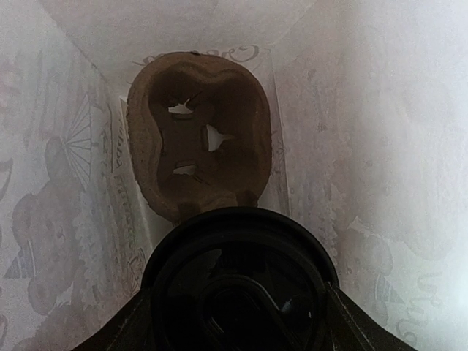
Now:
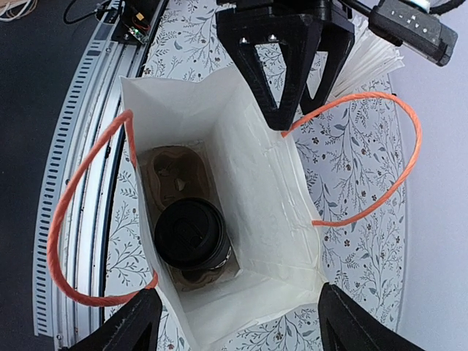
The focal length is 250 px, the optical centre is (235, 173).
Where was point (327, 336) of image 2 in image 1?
on the gripper
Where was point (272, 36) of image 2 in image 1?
moved
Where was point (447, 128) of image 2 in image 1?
out of view
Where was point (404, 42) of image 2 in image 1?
moved
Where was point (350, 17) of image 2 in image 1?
moved
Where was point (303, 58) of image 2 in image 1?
moved
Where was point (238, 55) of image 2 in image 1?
moved
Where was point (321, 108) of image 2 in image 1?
moved
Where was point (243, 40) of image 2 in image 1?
moved
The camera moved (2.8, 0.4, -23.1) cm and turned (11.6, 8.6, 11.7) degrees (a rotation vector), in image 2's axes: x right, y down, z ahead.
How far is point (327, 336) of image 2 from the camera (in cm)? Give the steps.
In image 1: it moves with the camera, so can't triangulate
Estimated depth: about 8.2 cm
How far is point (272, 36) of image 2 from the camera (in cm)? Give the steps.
In image 1: it moved, so can't triangulate
Estimated depth: about 12.9 cm
